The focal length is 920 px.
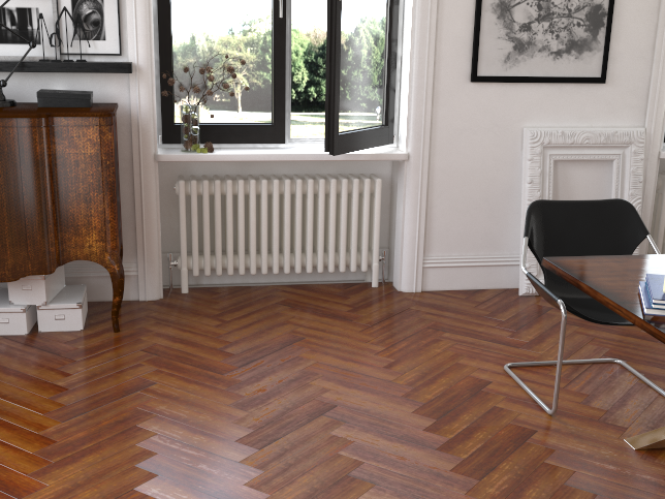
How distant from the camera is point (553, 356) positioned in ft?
15.9

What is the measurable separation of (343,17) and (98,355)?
7.67 ft

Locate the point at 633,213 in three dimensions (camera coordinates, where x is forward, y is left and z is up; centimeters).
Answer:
(455, -148, 18)

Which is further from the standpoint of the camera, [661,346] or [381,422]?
[661,346]

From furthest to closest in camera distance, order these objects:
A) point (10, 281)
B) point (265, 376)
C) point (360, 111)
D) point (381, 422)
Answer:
point (360, 111)
point (10, 281)
point (265, 376)
point (381, 422)

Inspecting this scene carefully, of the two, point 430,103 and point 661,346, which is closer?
point 661,346

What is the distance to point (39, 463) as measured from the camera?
354cm

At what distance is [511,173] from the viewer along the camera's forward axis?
5.94 m

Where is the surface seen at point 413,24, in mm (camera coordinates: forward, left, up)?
(5614, -485, 1344)

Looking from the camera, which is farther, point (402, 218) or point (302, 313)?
point (402, 218)

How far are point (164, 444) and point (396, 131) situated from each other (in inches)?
118

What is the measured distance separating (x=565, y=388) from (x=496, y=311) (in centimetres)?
124

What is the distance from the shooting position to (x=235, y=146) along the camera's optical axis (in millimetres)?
5850

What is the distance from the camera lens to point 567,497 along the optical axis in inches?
133

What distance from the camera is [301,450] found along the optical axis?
12.1ft

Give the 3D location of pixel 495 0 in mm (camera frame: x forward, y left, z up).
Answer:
(5647, -977, 1490)

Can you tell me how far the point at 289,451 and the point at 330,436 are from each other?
0.23 metres

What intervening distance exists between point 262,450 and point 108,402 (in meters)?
0.87

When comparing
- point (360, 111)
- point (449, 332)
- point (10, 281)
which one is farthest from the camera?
point (360, 111)

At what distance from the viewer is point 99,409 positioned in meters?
4.06

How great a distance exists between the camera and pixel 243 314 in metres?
5.45

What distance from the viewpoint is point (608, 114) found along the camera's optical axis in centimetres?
597

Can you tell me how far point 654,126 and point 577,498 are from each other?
3.36m
